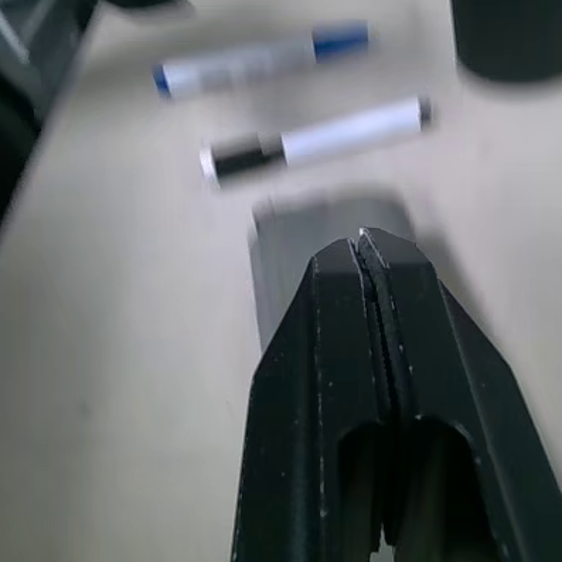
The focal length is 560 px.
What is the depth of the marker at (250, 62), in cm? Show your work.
Real span ≈ 13.1 cm
Edge pixels: (156, 84), (369, 36)
Span in the image = √((369 - 156)² + (84 - 36)²) = 218 px
Distance from the camera = focal length × real span / span in the image = 560 × 13.1 / 218 = 33.7 cm
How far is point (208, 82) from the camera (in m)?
0.340
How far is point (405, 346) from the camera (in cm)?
6.3
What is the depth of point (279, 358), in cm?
6.7
